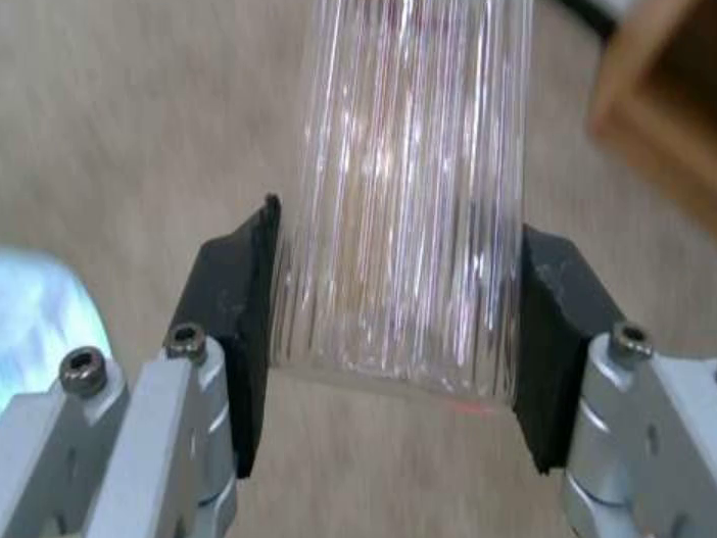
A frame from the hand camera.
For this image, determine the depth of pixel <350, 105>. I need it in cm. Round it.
12 cm
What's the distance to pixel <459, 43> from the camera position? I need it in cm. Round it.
12 cm
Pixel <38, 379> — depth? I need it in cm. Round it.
43 cm
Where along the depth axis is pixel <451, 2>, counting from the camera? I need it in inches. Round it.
5 in
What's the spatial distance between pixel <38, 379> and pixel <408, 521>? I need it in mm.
351 mm
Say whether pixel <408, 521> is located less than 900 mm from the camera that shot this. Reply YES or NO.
YES
